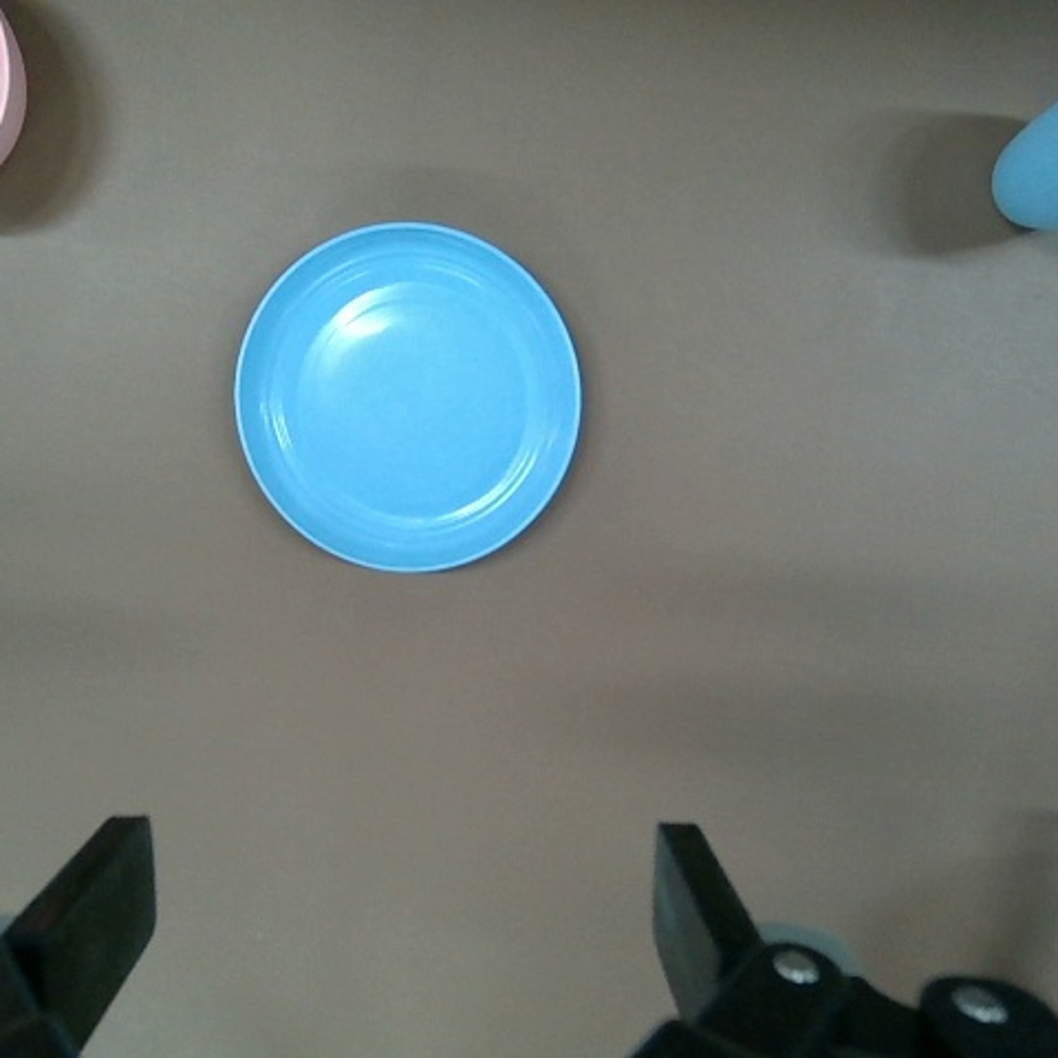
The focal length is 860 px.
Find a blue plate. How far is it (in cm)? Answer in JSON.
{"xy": [411, 380], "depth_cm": 50.9}
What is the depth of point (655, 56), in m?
0.476
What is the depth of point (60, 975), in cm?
11.6
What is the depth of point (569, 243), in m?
0.496
